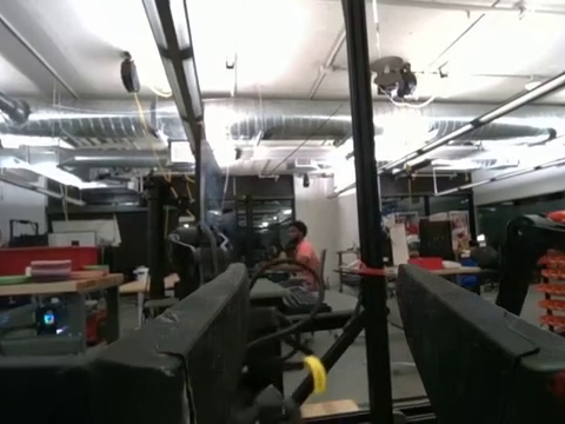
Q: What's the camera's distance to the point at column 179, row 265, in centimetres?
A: Estimated at 57.1 cm.
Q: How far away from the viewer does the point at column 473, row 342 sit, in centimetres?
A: About 6.9 cm.
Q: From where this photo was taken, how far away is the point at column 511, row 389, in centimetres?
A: Approximately 5.9 cm.
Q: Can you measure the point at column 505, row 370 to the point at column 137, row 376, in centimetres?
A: Straight line: 5.6 cm.
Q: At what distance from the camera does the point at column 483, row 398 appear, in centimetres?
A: That's 6.6 cm.
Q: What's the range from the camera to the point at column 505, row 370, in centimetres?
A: The camera is 6.0 cm from the point at column 505, row 370.
